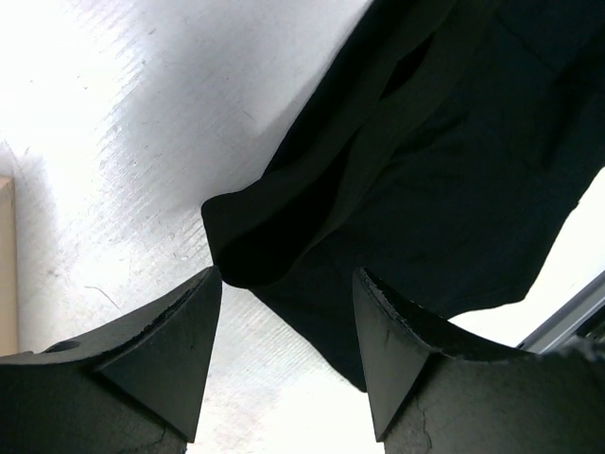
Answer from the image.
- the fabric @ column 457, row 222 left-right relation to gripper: right
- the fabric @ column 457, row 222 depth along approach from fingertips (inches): 2.9
